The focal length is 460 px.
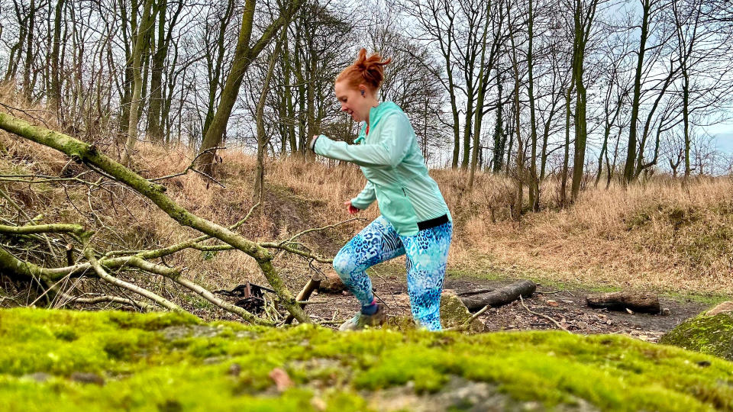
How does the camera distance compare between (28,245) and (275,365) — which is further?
(28,245)

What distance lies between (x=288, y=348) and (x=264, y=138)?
13519mm

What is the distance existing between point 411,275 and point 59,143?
280cm

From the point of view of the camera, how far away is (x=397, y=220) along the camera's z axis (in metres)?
3.38

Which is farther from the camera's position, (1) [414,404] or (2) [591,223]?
(2) [591,223]

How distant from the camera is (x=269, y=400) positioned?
1.08 m

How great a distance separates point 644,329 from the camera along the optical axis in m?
7.80

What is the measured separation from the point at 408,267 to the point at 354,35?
2095cm

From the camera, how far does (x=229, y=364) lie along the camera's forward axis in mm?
1390

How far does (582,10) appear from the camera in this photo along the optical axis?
1833 cm

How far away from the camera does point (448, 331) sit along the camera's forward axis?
2.18 metres

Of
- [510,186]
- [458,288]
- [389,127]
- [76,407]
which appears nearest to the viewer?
[76,407]

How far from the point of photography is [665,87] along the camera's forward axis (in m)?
19.5

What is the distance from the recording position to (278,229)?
1596 cm

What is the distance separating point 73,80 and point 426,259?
967cm

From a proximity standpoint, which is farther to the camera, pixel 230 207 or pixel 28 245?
pixel 230 207

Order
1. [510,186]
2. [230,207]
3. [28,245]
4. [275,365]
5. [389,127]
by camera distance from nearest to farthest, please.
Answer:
[275,365], [389,127], [28,245], [230,207], [510,186]

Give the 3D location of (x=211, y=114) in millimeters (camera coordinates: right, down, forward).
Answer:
(-7302, -4288, 21766)

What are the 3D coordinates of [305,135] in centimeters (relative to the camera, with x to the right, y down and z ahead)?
(-292, -339, 2225)

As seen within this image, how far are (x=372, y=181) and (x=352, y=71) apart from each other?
0.82 m

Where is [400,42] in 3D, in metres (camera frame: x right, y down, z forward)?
(1.80, -8.67, 24.52)

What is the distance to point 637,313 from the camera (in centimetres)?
897

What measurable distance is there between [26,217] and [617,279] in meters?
13.3
